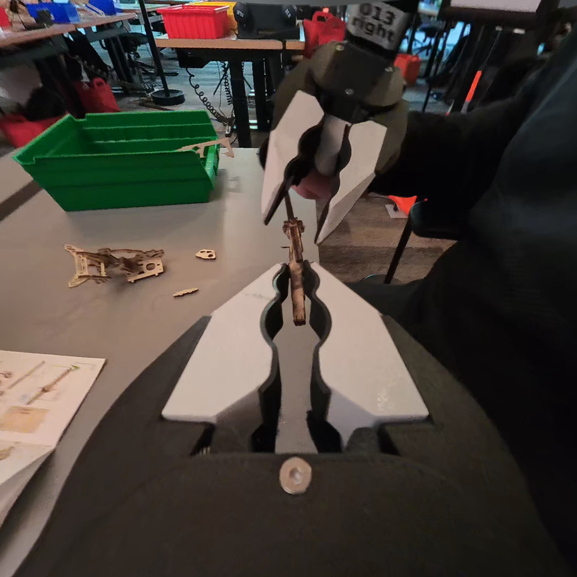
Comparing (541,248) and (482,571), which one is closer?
(482,571)

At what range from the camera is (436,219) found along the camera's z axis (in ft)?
1.142

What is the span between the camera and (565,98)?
0.560 ft

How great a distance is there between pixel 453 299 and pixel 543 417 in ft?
0.329

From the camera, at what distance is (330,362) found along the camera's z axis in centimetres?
7.6

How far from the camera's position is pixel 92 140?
1.965ft

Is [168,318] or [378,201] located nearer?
[168,318]

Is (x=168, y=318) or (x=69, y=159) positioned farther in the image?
(x=69, y=159)

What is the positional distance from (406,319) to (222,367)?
26.0 centimetres

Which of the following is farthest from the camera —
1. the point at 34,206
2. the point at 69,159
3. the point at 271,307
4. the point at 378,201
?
the point at 378,201

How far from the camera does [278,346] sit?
1.039 ft

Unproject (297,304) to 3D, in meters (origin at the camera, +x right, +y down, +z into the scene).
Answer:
(0.004, 0.008, 0.130)

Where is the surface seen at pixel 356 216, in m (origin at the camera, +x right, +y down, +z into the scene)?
(0.435, -0.458, 1.675)

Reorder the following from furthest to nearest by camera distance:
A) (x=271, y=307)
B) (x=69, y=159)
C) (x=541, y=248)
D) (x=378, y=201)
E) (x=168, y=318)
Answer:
(x=378, y=201) > (x=69, y=159) > (x=168, y=318) > (x=541, y=248) > (x=271, y=307)

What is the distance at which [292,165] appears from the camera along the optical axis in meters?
0.179

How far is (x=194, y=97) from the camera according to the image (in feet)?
11.352

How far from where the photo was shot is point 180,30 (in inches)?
52.92

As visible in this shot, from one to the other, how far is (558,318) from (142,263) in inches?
17.62

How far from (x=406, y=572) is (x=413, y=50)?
243.73 inches

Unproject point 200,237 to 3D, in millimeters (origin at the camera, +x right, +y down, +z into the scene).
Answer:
(-150, -86, 457)

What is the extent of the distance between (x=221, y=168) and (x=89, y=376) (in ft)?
1.650

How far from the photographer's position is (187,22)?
4.337 ft

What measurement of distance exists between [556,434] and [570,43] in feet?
0.930
